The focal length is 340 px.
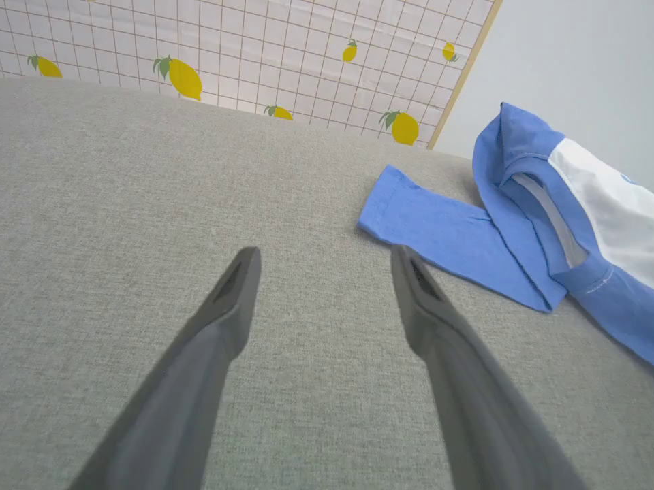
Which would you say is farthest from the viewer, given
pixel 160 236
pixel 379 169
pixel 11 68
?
pixel 11 68

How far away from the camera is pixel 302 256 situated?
21.3cm

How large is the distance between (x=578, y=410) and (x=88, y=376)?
249 millimetres

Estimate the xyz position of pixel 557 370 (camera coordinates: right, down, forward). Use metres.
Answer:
(0.137, 0.075, 0.201)

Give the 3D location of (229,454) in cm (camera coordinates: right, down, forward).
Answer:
(-3.9, 8.4, 13.3)

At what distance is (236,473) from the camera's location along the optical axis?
12.9 centimetres

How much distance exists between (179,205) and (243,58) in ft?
2.314

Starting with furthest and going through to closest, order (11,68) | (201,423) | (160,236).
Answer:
(11,68) > (160,236) > (201,423)

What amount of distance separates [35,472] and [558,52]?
132.1cm

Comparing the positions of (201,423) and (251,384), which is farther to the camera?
(251,384)

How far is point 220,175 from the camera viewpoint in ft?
0.839

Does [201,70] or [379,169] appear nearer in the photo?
[379,169]

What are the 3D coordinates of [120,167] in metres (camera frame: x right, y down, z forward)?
(-0.153, -0.058, 0.237)

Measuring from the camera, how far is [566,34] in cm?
92.1

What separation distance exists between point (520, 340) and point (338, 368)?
121 millimetres

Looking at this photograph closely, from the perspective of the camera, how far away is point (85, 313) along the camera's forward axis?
0.155 metres

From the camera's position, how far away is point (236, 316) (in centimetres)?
8.3

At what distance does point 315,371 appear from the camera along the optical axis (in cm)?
16.3

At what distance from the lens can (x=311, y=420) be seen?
5.85 inches

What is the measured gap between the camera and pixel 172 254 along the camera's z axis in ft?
0.626

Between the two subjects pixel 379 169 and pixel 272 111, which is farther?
pixel 272 111

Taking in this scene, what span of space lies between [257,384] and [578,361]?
7.72 inches

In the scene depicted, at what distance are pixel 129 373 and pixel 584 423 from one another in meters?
0.232
